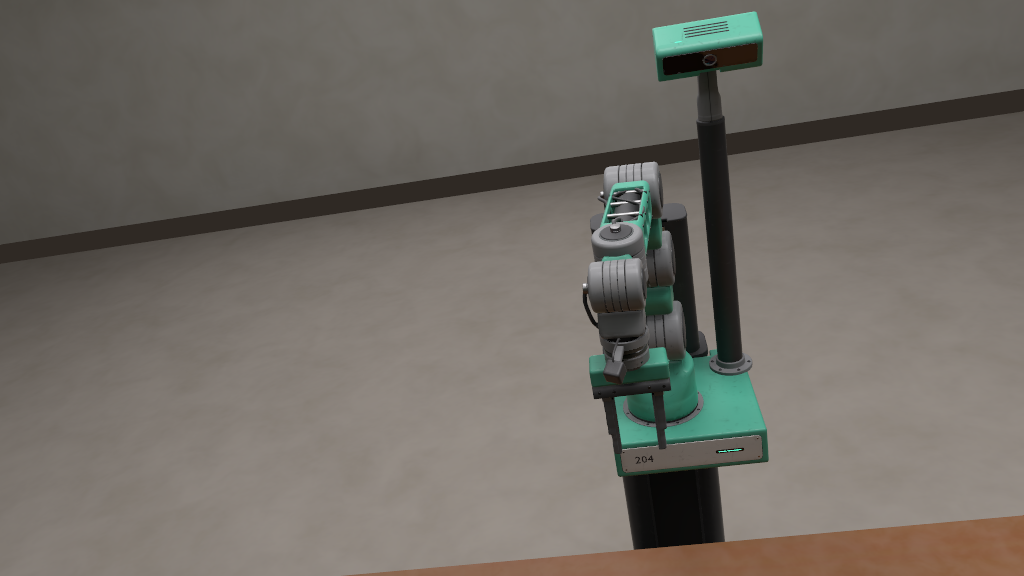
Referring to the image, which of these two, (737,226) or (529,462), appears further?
(737,226)

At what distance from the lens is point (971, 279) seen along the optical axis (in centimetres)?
396.5

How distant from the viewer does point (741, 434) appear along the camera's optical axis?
1.64 m

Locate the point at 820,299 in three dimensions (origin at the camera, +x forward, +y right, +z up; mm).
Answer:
(4048, 1439, -54)

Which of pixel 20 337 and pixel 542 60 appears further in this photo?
pixel 542 60

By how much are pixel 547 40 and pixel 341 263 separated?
7.404 ft

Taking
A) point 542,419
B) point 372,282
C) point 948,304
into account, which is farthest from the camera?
point 372,282

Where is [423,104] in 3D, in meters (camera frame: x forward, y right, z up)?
(6.580, -0.671, 1.391)

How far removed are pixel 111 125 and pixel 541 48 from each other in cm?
343.1

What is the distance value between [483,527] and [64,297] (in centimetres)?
418.1

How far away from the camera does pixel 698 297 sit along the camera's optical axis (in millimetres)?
4280

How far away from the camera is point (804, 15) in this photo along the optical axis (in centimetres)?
611.5

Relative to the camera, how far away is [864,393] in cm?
334.1

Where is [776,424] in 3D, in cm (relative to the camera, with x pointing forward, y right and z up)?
(326.6, 99.6, -51.4)

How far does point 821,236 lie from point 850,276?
0.51 metres

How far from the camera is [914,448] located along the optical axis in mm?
3009

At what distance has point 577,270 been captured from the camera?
15.800 ft

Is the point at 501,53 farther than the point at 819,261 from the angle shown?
Yes

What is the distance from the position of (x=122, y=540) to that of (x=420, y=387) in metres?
1.36

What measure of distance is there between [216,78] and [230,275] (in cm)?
179.4

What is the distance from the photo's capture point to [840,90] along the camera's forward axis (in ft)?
20.75

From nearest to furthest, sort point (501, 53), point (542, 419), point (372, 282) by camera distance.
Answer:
1. point (542, 419)
2. point (372, 282)
3. point (501, 53)

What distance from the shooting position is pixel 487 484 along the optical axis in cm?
325.4
